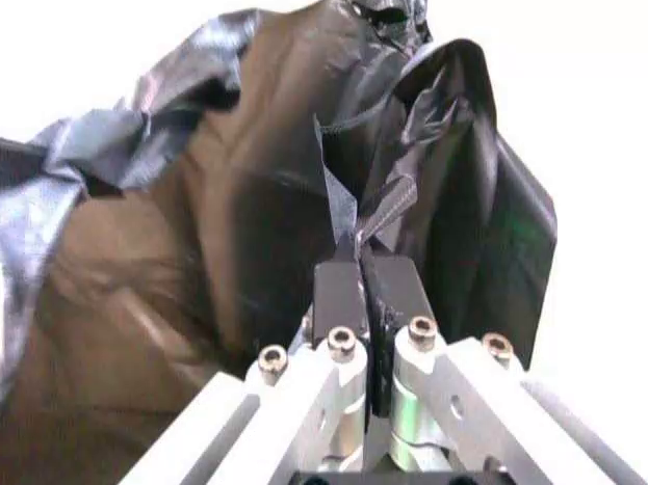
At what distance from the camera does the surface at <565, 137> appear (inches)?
11.5in
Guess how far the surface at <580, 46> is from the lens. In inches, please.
10.7in
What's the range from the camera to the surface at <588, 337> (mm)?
325mm
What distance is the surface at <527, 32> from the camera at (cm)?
28.1cm
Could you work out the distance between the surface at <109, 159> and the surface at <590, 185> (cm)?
36.3cm
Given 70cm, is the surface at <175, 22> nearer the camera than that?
Yes
